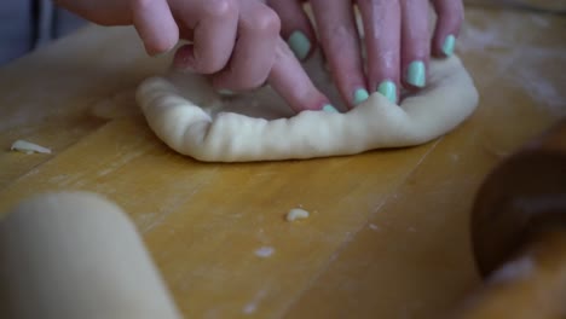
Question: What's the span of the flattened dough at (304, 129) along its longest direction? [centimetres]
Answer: Around 20.5 cm

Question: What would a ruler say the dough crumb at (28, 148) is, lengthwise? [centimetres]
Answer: Around 2.5 cm

